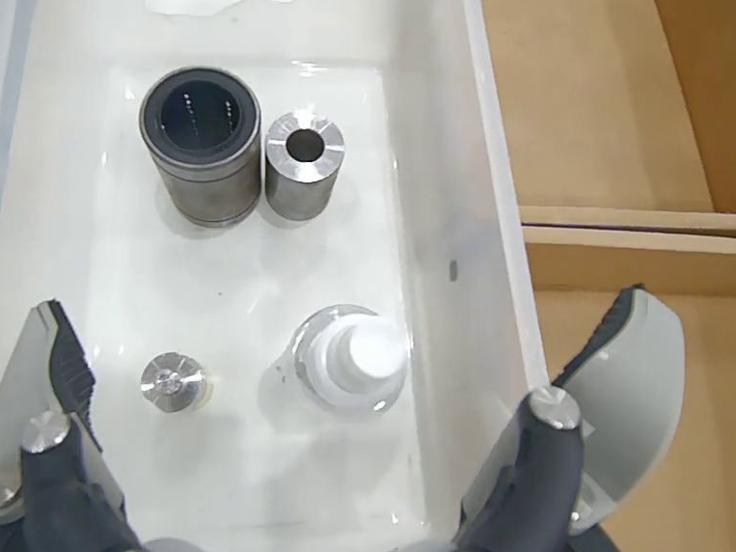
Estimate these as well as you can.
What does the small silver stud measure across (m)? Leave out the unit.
0.026
